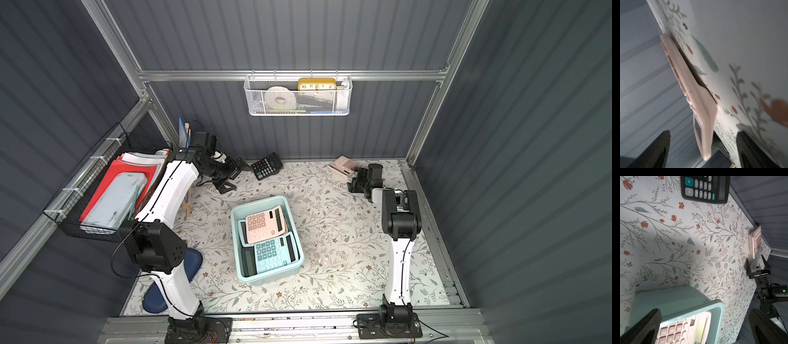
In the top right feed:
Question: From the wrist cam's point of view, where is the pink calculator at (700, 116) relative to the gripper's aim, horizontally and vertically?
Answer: Shift it 0.5 cm left and 1.3 cm up.

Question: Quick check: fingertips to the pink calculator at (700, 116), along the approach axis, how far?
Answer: Approx. 1.1 cm.

